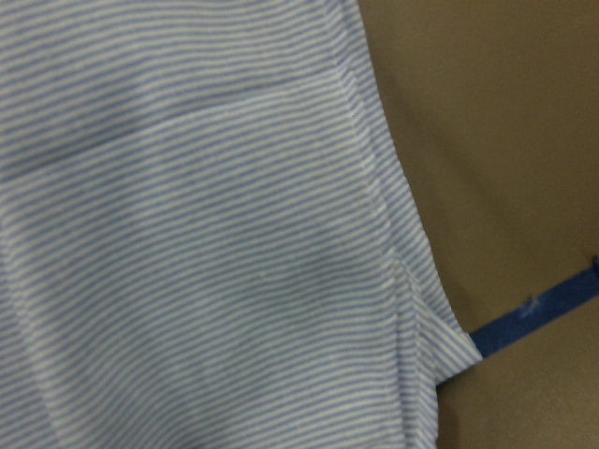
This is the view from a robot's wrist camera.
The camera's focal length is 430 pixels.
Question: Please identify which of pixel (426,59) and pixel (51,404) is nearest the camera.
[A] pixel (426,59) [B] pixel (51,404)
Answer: B

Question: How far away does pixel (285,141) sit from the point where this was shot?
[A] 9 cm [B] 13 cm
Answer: B

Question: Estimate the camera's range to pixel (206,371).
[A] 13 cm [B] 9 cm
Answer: A

